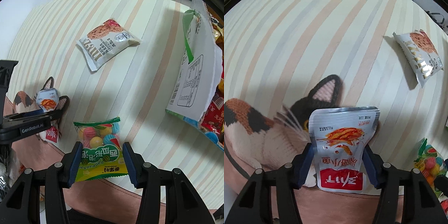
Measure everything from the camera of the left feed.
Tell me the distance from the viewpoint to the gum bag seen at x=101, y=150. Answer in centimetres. 10.9 cm
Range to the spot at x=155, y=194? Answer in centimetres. 4.2 cm
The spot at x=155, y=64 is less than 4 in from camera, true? nope
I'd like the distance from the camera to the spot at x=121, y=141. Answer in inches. 6.8 in
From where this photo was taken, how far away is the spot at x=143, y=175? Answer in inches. 2.5 in
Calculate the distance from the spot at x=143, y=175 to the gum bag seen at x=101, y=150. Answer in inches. 2.2 in
